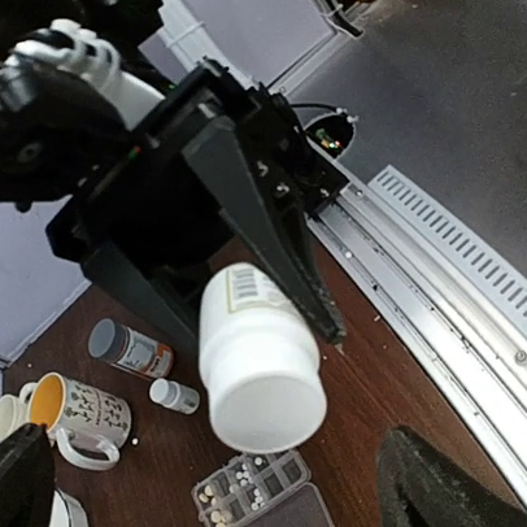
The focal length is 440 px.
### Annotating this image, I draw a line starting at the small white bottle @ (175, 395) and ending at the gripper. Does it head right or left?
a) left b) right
b

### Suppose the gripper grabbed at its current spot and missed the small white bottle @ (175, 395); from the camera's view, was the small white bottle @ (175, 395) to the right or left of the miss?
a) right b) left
b

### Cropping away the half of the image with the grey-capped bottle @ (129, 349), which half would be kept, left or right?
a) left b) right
b

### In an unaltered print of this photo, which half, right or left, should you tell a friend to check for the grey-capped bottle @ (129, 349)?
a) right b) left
b

